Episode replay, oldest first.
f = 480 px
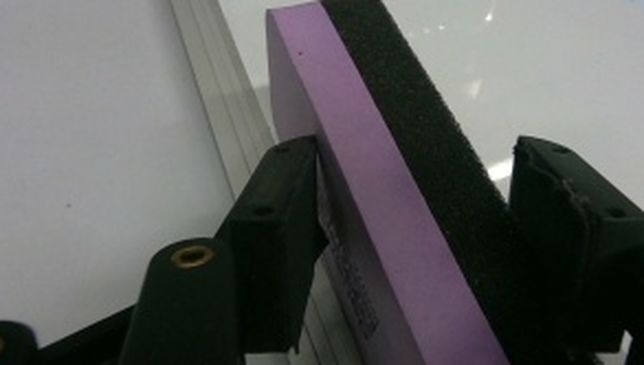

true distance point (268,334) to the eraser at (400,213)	1.1 inches
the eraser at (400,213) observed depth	3.1 inches
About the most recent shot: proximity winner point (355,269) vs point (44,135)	point (355,269)
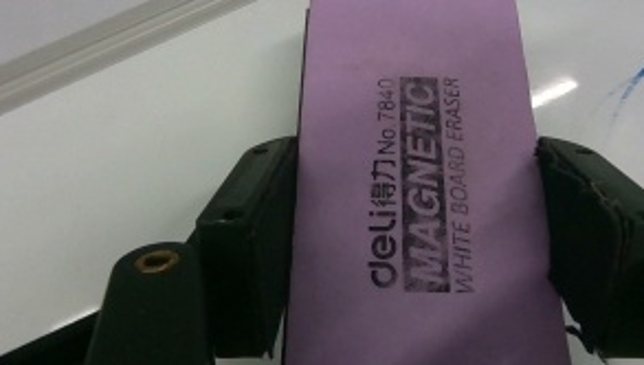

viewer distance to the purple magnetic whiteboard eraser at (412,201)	3.4 inches
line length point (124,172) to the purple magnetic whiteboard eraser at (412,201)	3.6 inches
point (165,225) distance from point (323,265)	2.6 inches
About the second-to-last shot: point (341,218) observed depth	3.5 inches
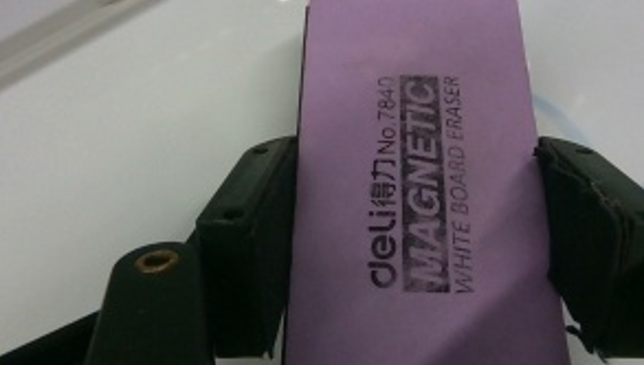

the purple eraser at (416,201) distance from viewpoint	3.4 inches
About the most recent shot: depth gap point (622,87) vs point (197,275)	2.5 inches
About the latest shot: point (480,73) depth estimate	3.7 inches
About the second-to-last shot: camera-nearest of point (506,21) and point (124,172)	point (506,21)
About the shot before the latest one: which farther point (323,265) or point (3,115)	point (3,115)
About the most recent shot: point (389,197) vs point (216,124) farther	point (216,124)
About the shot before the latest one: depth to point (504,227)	3.3 inches
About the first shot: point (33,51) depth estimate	7.3 inches
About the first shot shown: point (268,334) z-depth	3.1 inches
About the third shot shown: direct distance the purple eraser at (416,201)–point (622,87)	3.4 inches
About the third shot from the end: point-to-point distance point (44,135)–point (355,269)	5.0 inches
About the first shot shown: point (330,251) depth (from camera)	4.2 inches
